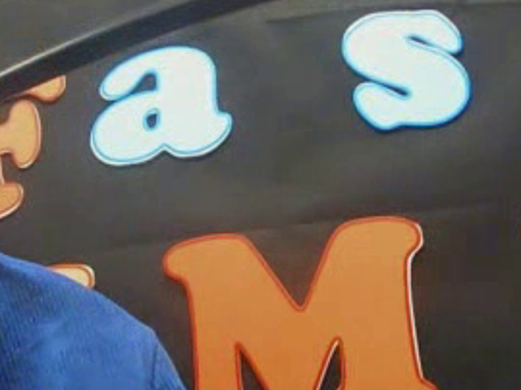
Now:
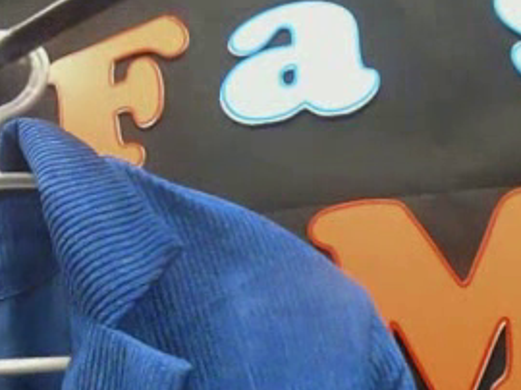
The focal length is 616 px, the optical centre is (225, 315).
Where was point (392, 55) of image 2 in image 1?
[244, 98]
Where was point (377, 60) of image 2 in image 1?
[230, 104]
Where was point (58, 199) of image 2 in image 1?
out of view
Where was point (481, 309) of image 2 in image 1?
[316, 331]
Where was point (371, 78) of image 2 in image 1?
[224, 121]
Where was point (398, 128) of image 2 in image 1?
[246, 167]
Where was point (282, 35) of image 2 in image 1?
[148, 80]
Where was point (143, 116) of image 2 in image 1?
[22, 157]
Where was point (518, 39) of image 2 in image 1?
[360, 81]
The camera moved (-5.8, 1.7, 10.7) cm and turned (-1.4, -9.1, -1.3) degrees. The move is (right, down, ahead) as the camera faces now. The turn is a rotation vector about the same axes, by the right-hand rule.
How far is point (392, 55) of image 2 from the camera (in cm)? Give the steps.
Match in image 1: (244, 98)
Lens distortion: too large to triangulate
Depth ≈ 80.8 cm
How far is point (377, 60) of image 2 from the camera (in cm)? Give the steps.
Match in image 1: (230, 104)
Lens distortion: too large to triangulate
Depth ≈ 81.4 cm
